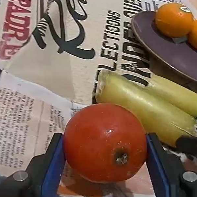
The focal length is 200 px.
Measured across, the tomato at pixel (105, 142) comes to 0.05m.
